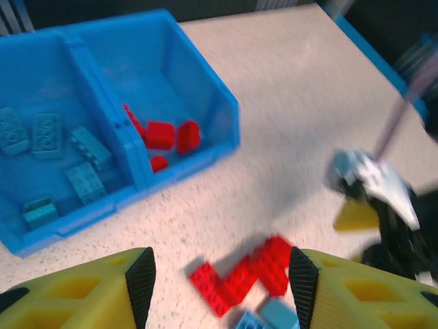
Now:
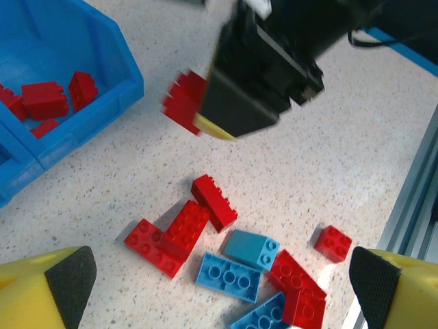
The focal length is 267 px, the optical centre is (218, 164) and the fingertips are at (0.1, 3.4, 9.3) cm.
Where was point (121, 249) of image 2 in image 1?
[181, 278]
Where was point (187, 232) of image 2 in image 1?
[241, 287]
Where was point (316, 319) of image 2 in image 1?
out of view
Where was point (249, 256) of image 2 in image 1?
[283, 327]
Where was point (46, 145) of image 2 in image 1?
[157, 181]
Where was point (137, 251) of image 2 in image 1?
[197, 286]
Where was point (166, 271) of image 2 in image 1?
[215, 312]
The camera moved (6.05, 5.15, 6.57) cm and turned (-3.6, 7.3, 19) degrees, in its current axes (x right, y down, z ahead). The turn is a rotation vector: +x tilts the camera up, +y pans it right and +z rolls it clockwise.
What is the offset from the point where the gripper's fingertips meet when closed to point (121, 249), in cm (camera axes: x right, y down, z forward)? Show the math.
Match in image 1: (181, 278)
Lens distortion: small
Corrected for the turn = (181, 278) rotated by (3.6, -7.3, -19) degrees = (184, 272)
Parallax in x = 184 - 121 = 63 px
Pixels from centre = 184 - 218 = -34 px
Depth = (focal length × move right - pixels from centre × move ahead) / parallax = (267 × 6.05 - (-34) × 6.57) / 63 = (1615.35 - (-223.38)) / 63 = 1838.73 / 63 = 29.2 cm
Right of the camera = (x - centre x) × depth / focal length = (121 - 218) × 29.2 / 267 = -10.6 cm
Down from the camera = (y - centre y) × depth / focal length = (249 - 164) × 29.2 / 267 = 9.3 cm
Offset = (right, down, depth) - fingertips = (-10.6, 9.3, 29.2) - (0.1, 3.4, 9.3) = (-10.7, 5.9, 19.9) cm
Would the fingertips close on that exact spot? no
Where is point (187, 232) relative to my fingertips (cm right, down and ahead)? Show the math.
Match in image 1: (241, 287)
Lens distortion: small
Corrected for the turn = (241, 287) rotated by (3.6, -7.3, -19) degrees = (242, 258)
Parallax in x = 242 - 187 = 55 px
Pixels from centre = 242 - 218 = 24 px
Depth = (focal length × move right - pixels from centre × move ahead) / parallax = (267 × 6.05 - 24 × 6.57) / 55 = (1615.35 - 157.68) / 55 = 1457.67 / 55 = 26.5 cm
Right of the camera = (x - centre x) × depth / focal length = (187 - 218) × 26.5 / 267 = -3.1 cm
Down from the camera = (y - centre y) × depth / focal length = (232 - 164) × 26.5 / 267 = 6.7 cm
Offset = (right, down, depth) - fingertips = (-3.1, 6.7, 26.5) - (0.1, 3.4, 9.3) = (-3.2, 3.3, 17.2) cm
Would the fingertips close on that exact spot? no
